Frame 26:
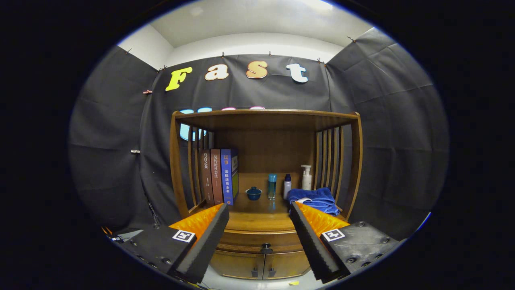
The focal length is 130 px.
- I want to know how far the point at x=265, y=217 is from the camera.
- ~39.8 cm
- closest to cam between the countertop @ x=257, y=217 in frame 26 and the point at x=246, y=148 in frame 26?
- The countertop @ x=257, y=217 in frame 26
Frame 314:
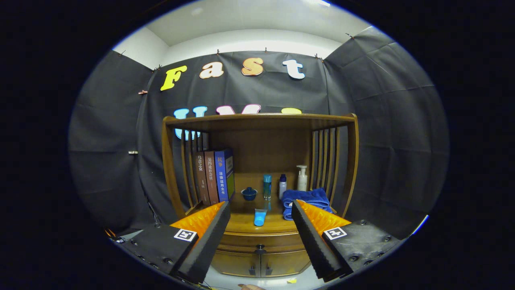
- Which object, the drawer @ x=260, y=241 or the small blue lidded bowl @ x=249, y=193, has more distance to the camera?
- The small blue lidded bowl
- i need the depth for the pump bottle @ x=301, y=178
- ~55.8 cm
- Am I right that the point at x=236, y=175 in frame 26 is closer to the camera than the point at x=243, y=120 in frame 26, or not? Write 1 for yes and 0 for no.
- 0
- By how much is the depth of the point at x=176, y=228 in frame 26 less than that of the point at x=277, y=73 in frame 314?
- 78.3 cm
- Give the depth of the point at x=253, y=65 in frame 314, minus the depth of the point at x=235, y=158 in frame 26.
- 23.6 cm
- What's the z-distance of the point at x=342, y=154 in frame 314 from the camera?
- ~78.7 cm
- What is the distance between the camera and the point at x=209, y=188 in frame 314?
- ~49.7 cm
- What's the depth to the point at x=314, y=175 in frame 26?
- ~62.3 cm
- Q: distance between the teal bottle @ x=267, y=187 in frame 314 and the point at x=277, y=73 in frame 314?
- ~91.7 cm
